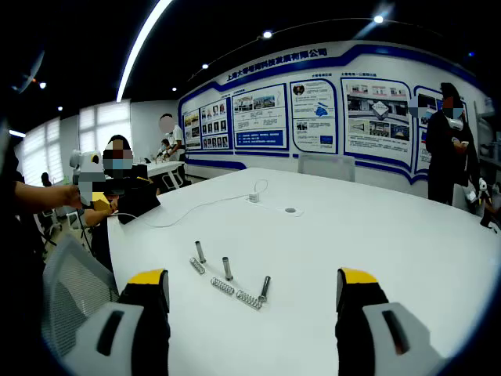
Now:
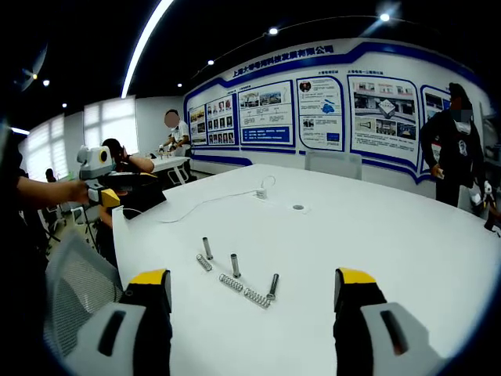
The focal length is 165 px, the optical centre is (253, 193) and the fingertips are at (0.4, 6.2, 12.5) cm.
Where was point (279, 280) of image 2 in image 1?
[270, 282]
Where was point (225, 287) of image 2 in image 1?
[217, 290]
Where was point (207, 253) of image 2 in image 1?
[199, 256]
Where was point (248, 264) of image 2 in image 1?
[241, 266]
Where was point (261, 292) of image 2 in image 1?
[253, 294]
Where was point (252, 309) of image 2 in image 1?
[245, 311]
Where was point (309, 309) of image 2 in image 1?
[302, 310]
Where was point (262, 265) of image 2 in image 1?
[256, 266]
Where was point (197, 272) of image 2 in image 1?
[191, 276]
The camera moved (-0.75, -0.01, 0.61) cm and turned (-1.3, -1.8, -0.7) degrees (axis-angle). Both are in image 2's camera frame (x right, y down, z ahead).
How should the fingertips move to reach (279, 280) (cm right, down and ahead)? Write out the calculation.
Same point in image 1: (270, 282)
Lens distortion: too large to triangulate
Depth ~ 29.1 cm
Right of the camera ~ 5.2 cm
Down from the camera ~ 17.1 cm
From the fingertips = (right, down, depth) - fingertips = (5.2, 17.1, 29.1) - (0.4, 6.2, 12.5) = (4.8, 10.9, 16.6) cm
Would the fingertips close on that exact spot? no
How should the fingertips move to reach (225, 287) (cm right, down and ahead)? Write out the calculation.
Same point in image 1: (217, 290)
Lens distortion: too large to triangulate
Depth ~ 28.0 cm
Right of the camera ~ -5.4 cm
Down from the camera ~ 18.2 cm
From the fingertips = (right, down, depth) - fingertips = (-5.4, 18.2, 28.0) - (0.4, 6.2, 12.5) = (-5.8, 12.0, 15.5) cm
Would the fingertips close on that exact spot? no
